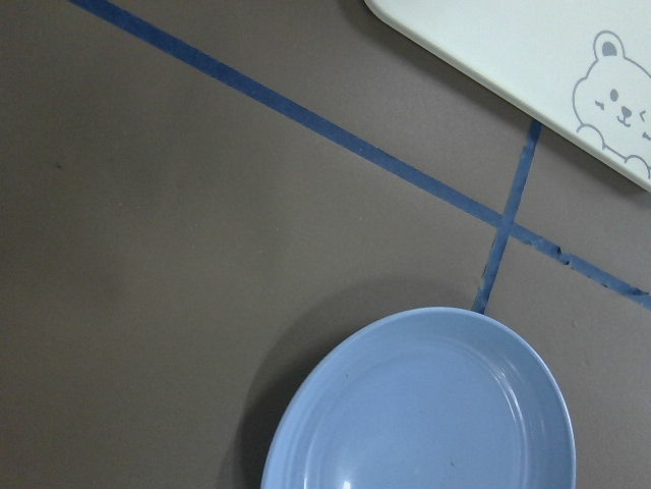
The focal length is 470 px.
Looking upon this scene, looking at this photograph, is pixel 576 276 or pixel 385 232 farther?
pixel 576 276

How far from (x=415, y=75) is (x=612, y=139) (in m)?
0.166

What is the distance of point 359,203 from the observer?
28.2cm

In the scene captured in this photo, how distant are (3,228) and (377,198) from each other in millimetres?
195

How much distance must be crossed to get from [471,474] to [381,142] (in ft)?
0.704

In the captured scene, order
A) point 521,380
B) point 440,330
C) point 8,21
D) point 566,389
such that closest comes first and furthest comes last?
point 8,21, point 440,330, point 521,380, point 566,389

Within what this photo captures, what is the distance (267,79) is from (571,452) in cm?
29.4

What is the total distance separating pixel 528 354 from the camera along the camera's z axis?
11.48 inches

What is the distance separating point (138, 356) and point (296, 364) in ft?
0.271

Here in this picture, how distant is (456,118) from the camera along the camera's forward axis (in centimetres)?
30.7

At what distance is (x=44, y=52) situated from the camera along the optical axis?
0.230 m

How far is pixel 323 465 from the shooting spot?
26.2 centimetres

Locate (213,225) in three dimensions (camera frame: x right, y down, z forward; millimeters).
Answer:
(-60, -12, 253)

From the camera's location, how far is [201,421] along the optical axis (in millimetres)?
246

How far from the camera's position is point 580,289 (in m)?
0.337

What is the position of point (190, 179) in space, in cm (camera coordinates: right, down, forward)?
(-7.1, -3.6, 25.0)

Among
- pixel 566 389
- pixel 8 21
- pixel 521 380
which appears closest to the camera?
pixel 8 21

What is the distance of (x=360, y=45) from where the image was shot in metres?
0.286

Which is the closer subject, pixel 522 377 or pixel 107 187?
pixel 107 187

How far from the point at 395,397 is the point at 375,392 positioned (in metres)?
0.014

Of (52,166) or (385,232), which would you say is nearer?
(52,166)

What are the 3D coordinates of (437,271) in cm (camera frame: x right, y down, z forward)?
(7.0, 1.5, 29.8)

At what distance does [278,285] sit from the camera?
264mm
